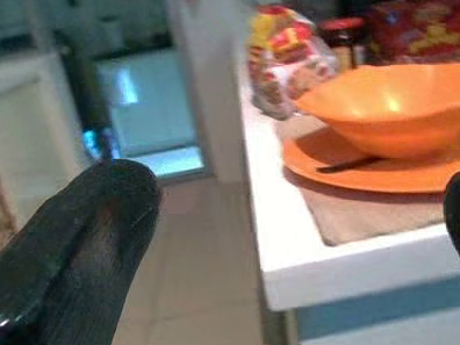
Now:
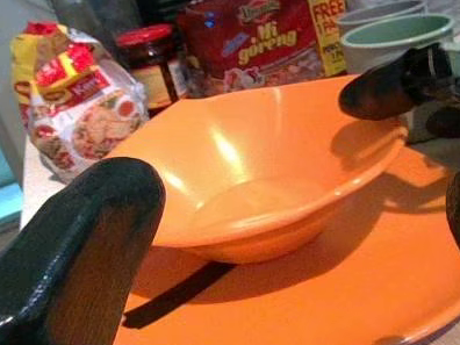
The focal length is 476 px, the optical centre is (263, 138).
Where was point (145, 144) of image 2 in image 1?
[339, 87]
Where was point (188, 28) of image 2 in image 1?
[375, 22]
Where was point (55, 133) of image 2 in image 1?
[276, 78]
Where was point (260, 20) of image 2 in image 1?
[432, 21]
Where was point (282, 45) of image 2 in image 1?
[447, 43]
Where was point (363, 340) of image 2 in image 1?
hidden
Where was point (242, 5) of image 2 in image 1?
[419, 8]
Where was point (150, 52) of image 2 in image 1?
[344, 36]
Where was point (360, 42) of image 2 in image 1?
out of view
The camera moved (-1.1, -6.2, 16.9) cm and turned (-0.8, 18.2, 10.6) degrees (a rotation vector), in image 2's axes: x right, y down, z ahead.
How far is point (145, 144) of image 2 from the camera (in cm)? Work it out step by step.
Same point in image 1: (339, 87)
Lens distortion: small
Corrected for the turn = (339, 87) rotated by (0.8, -18.2, -10.6) degrees = (176, 81)
Parallax in y = 81 − 144 = -63 px
Pixels from centre = 81 − 138 = -57 px
Depth = (focal length × move down − pixels from centre × move ahead) / parallax = (476 × (-6.2) − (-57) × 16.9) / (-63) = (-2951.2 − (-963.3)) / (-63) = -1987.9 / (-63) = 31.6 cm
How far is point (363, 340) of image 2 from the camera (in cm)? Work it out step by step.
Same point in image 1: hidden, so can't triangulate
Estimated depth ≈ 17.9 cm
